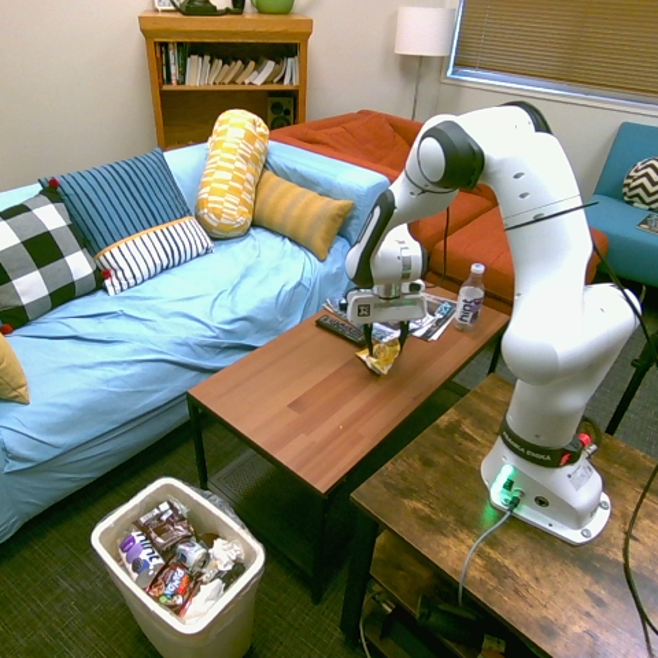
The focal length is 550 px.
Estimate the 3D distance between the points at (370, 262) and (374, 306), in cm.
21.4
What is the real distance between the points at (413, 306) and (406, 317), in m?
0.032
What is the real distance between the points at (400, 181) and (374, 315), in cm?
39.6
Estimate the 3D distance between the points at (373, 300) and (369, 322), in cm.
6.2
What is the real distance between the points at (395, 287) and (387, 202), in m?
0.295
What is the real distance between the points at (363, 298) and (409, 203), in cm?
34.6
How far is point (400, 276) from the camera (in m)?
1.193
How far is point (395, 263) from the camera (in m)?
1.177
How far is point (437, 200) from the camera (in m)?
1.007
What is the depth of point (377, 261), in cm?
115.6
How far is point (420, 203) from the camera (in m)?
1.018
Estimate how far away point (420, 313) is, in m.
1.360
